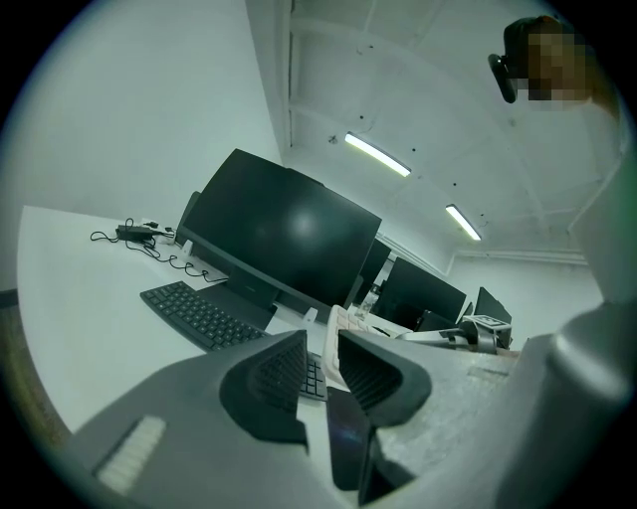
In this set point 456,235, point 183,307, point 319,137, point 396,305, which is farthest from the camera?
point 456,235

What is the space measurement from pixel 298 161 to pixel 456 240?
437.5 cm

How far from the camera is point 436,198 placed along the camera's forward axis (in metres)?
2.546

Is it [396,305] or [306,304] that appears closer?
[306,304]

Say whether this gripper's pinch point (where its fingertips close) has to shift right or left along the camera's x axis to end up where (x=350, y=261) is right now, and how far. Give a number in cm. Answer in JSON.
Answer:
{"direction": "right", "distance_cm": 7.9}

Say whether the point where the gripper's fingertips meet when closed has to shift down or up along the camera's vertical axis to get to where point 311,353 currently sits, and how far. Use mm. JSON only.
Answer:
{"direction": "down", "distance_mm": 189}

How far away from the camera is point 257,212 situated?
389 mm

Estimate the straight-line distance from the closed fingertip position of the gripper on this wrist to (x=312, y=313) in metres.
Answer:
0.468

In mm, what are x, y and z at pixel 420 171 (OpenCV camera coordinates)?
(1879, -1555, 2268)

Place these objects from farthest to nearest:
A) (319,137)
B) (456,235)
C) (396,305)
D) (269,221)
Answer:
(456,235)
(319,137)
(396,305)
(269,221)

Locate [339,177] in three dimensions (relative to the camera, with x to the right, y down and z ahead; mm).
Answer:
(448, -1690, 3036)

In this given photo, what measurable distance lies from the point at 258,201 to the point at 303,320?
437mm

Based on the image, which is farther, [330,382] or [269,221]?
[269,221]

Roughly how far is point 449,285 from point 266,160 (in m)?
1.146

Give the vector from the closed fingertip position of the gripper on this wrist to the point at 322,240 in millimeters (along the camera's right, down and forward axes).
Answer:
(2, -94, 294)

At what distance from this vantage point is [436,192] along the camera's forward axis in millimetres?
2434

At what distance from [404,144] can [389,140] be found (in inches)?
10.38

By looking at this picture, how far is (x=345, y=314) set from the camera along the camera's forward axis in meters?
0.202

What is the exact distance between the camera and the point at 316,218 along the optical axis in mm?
408

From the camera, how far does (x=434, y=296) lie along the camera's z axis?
765mm

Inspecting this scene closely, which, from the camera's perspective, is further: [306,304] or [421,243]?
[421,243]

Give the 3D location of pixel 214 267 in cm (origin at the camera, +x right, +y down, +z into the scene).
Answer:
(-42.3, 5.3, 53.5)

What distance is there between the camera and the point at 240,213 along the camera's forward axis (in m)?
0.383

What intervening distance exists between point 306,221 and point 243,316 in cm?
30.8

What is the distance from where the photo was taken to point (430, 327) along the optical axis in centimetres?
59.2

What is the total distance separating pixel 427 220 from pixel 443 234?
1.941 ft

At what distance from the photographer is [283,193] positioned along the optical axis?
40.4 centimetres
